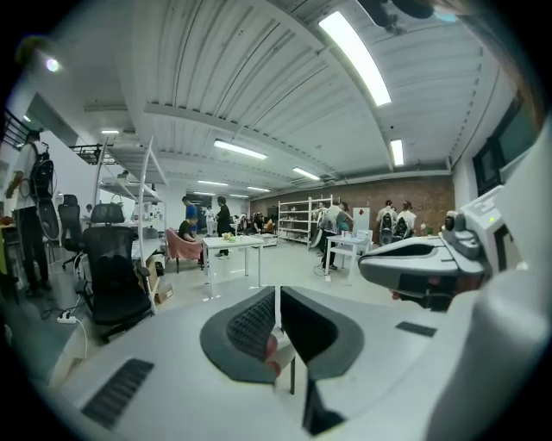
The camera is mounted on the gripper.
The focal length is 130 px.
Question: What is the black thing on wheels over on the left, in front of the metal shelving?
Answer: It's a black office chair.

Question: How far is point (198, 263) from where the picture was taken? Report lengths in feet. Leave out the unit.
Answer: 8.9

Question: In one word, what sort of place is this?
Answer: Workshop

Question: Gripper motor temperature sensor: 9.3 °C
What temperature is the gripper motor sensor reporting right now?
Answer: It reads 9.3 °C.

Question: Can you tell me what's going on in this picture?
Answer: A robot's gripper is in the foreground of a large, bright indoor workspace where people are standing and sitting among white tables, chairs and shelves.

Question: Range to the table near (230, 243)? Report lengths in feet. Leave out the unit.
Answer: 5.5

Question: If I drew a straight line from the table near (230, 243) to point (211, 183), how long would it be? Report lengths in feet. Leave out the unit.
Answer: 14.8

